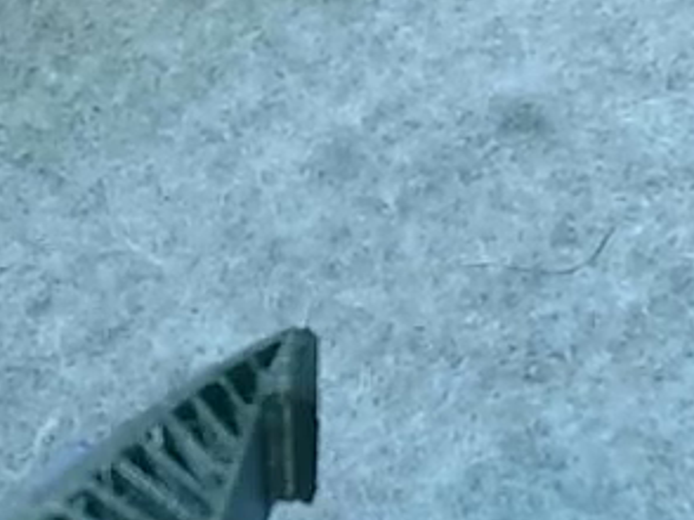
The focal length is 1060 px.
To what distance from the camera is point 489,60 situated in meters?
0.22

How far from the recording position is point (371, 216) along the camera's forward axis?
208 mm

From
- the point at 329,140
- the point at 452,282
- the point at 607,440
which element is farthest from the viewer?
the point at 329,140

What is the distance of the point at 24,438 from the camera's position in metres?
0.21

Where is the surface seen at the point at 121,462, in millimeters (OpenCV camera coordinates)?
(-20, 18, 100)

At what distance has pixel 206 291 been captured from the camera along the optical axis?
0.695 ft

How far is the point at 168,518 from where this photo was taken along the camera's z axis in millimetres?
96

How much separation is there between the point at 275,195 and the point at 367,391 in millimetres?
48

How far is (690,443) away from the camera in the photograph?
0.562 ft

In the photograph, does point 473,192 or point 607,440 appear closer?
point 607,440

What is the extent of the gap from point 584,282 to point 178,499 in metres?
0.11

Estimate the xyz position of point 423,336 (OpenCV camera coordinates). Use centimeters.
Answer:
(1.4, 1.4, 19.4)

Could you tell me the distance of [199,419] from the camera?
0.362ft

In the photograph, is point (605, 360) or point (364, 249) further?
point (364, 249)

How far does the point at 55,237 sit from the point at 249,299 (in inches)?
1.96

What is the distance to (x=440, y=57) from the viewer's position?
221 mm

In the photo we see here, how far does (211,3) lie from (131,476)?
16.9 cm

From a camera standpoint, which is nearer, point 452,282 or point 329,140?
point 452,282

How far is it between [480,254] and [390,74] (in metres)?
0.05

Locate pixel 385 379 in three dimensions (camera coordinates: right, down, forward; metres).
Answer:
(0.007, 0.021, 0.192)

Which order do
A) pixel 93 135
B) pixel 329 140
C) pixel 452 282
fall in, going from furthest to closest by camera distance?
pixel 93 135, pixel 329 140, pixel 452 282

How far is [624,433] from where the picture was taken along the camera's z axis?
175 mm

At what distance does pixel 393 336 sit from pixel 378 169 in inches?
1.43
